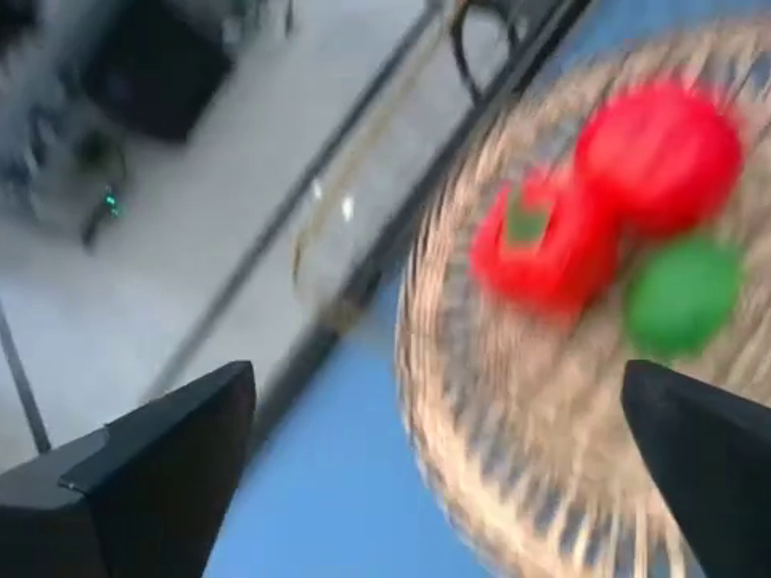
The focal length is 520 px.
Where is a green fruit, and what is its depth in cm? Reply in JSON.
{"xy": [683, 294], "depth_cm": 24.2}
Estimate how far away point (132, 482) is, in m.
0.063
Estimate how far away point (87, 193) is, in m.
2.426
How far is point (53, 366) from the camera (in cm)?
211.5
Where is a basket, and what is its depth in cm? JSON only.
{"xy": [532, 468], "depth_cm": 29.6}
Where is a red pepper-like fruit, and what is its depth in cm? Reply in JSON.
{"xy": [657, 151], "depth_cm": 24.8}
